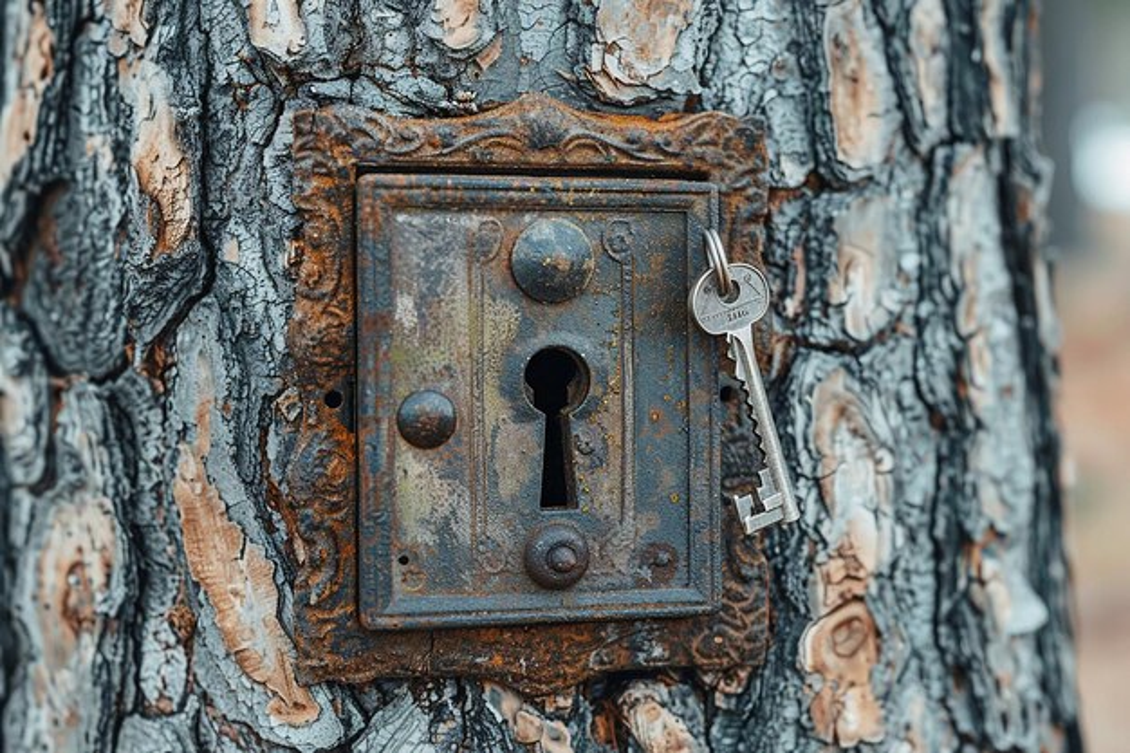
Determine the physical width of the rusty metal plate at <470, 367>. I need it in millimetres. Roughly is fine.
About 104 mm.
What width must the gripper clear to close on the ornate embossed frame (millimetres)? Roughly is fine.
It's about 118 mm across.
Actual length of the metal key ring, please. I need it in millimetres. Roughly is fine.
17 mm or so.
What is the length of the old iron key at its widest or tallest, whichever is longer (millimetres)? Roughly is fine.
My estimate is 72 mm.
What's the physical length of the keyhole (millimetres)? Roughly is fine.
I'd guess 39 mm.
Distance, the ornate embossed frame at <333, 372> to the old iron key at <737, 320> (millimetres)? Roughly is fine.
Just about 98 mm.
